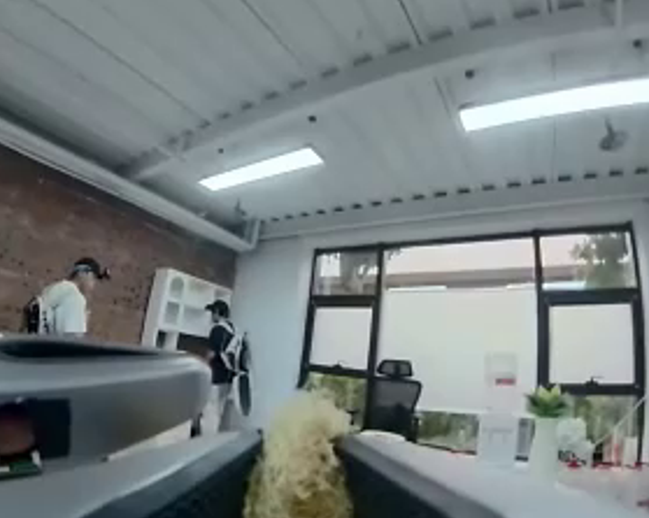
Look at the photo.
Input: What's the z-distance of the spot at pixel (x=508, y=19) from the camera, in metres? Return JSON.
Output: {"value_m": 1.571}
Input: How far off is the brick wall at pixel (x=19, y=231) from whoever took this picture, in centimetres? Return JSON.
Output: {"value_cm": 250.6}
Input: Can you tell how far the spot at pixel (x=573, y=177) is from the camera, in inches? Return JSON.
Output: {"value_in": 113.4}
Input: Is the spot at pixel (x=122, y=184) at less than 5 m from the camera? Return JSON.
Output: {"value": true}
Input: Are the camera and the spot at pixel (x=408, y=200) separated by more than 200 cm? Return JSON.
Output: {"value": true}
